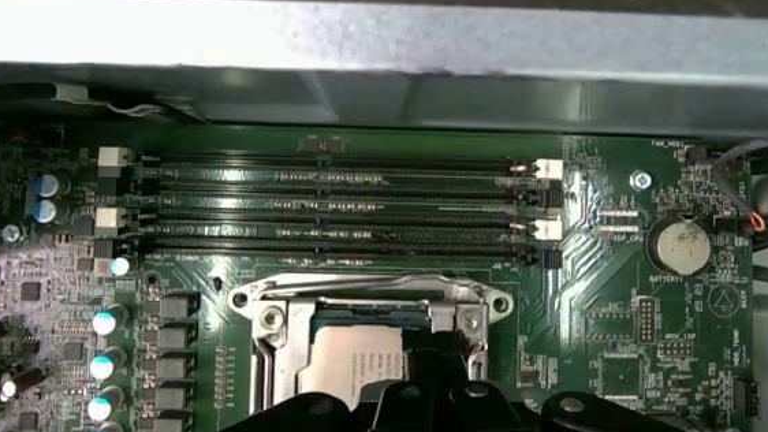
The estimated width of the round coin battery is 2.3 cm.
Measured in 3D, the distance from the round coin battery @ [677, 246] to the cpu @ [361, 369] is 12.1 cm.
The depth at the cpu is 18.6 cm.
